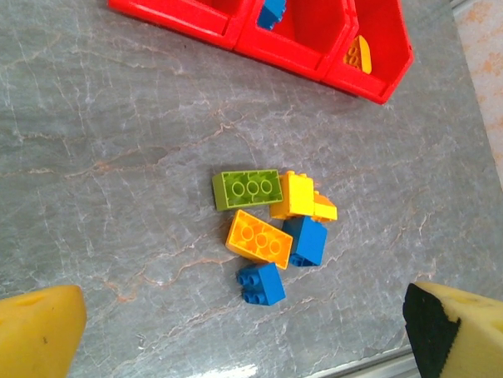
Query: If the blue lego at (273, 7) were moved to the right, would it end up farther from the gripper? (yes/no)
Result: Yes.
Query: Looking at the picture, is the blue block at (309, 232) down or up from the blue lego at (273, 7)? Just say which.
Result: Down.
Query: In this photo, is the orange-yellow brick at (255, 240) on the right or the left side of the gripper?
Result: Right.
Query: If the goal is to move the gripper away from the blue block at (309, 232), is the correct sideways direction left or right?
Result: Left.
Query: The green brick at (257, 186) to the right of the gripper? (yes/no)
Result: Yes.
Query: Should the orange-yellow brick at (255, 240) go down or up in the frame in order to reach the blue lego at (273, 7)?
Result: Up.
